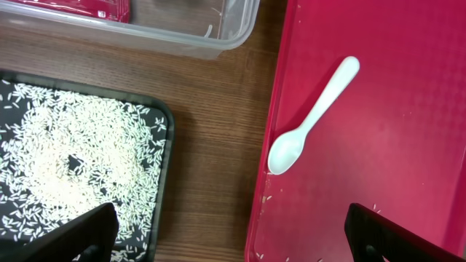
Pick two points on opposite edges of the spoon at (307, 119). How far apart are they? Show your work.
Physical size ≈ 15.9 cm
Endpoints: (270, 170), (355, 57)
Size in pixels = √((355 − 270)² + (170 − 57)²) = 141 px
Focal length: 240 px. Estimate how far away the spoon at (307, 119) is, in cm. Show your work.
Distance from the camera = focal length × physical size ÷ size in pixels = 240 × 15.9 ÷ 141 = 27.1 cm
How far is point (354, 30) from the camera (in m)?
0.269
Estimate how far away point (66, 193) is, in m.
0.226
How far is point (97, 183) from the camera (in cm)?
23.1
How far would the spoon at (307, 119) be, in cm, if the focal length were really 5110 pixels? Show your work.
Distance from the camera = focal length × physical size ÷ size in pixels = 5110 × 15.9 ÷ 141 = 576.2 cm
